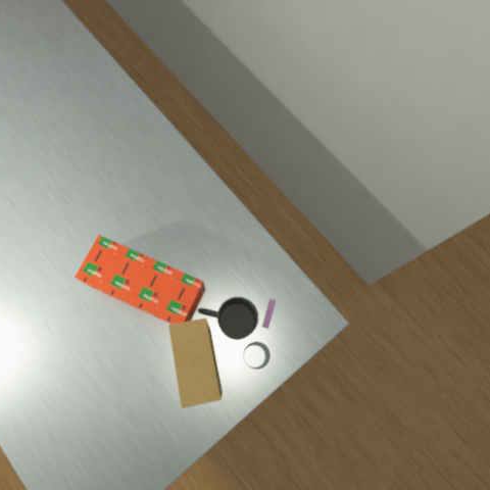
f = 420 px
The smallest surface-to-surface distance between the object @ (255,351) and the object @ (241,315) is 11 mm.
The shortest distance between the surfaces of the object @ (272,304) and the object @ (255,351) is 37 mm.
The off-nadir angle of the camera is 17°.
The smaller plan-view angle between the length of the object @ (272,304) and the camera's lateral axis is 73°.
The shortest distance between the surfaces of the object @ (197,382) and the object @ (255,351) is 47 mm.
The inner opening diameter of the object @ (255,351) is 50 mm.
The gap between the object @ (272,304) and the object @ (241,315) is 13 mm.
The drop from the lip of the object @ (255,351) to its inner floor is 69 mm.
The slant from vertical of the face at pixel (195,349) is 90°.
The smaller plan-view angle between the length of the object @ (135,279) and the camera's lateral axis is 24°.
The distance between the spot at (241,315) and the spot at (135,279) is 225 mm.
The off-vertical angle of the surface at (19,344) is 90°.
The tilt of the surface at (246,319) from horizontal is 1°.
